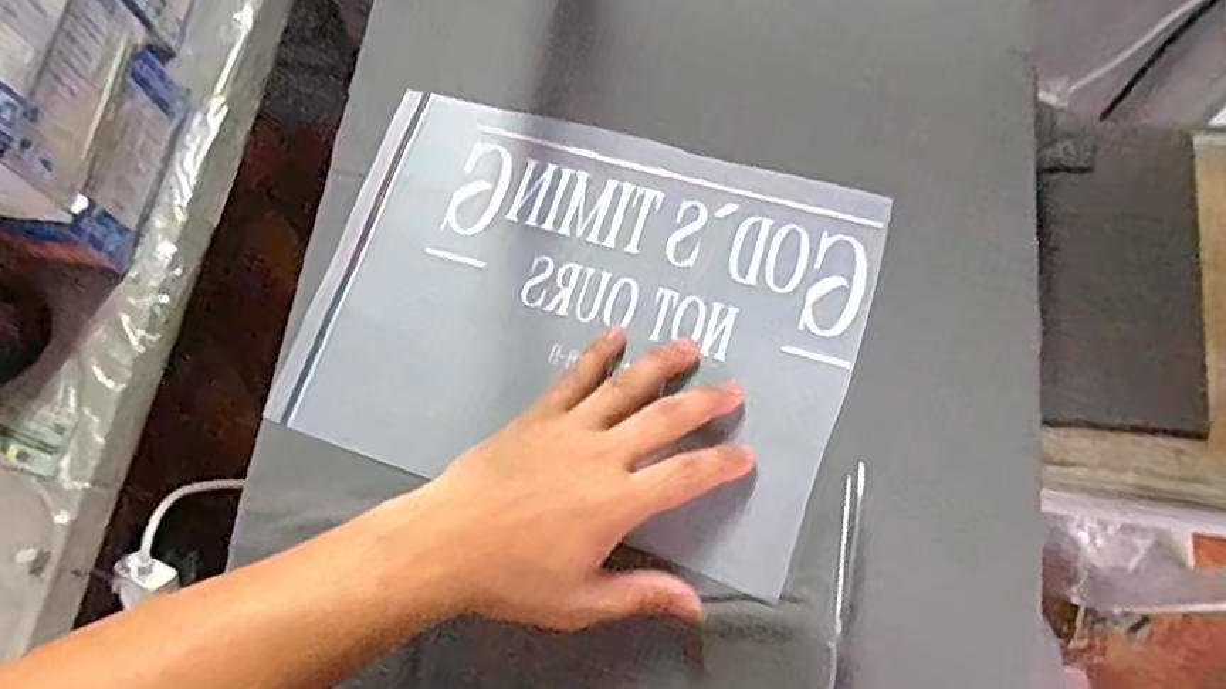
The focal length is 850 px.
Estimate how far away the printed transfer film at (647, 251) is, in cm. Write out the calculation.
Endpoints: (340, 242), (845, 399)
Real span ≈ 29.5 cm
Span in the image = √((845 - 340)² + (399 - 242)²) = 529 px
Depth = focal length × real span / span in the image = 850 × 29.5 / 529 = 47.4 cm
